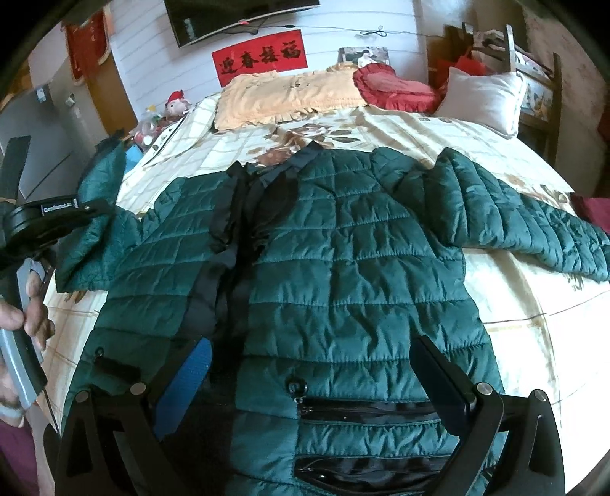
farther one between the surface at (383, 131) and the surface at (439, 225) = the surface at (383, 131)
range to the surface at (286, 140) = 482 millimeters
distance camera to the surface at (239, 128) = 804 millimeters
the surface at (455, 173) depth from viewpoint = 214 millimeters
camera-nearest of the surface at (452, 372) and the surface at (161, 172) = the surface at (452, 372)
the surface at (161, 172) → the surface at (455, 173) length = 747 millimeters
